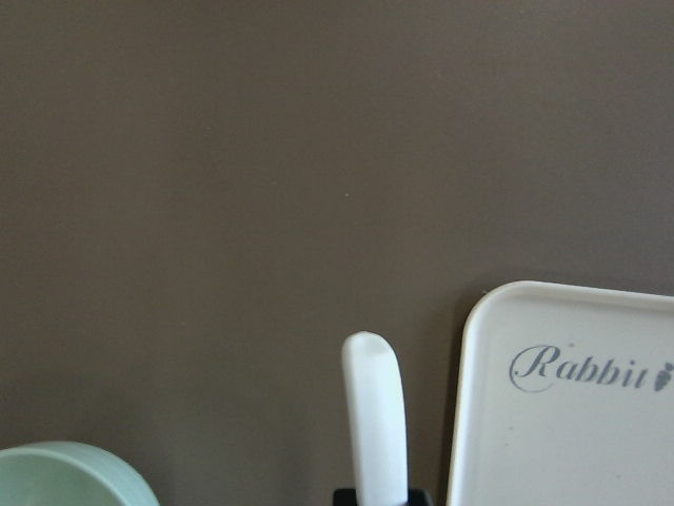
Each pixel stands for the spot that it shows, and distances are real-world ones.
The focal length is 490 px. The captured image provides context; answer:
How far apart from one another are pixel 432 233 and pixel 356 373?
158 millimetres

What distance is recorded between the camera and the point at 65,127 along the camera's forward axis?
307mm

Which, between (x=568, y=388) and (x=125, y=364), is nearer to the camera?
(x=568, y=388)

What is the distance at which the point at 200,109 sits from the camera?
11.73 inches

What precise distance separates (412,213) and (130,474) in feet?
0.70

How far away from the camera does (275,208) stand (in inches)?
11.53

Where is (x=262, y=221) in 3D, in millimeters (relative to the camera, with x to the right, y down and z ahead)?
(-46, -18, 294)

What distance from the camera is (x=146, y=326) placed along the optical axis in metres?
0.30

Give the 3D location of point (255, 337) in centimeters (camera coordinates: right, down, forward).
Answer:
(-5.0, 5.2, 29.4)

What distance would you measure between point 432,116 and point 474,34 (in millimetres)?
53

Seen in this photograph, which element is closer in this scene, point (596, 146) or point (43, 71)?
point (596, 146)

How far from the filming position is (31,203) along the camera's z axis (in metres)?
0.31

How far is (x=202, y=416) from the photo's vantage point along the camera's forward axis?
297mm

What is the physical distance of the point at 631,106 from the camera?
0.895 feet

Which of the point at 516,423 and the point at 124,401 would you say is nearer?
the point at 516,423

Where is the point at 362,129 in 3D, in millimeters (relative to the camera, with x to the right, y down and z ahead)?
(14, -72, 288)

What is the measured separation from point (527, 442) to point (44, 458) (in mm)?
270

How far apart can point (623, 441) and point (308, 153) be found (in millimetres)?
242

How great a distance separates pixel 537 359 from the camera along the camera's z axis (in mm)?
275

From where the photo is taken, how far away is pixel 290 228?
0.29 metres

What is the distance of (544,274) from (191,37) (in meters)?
0.25
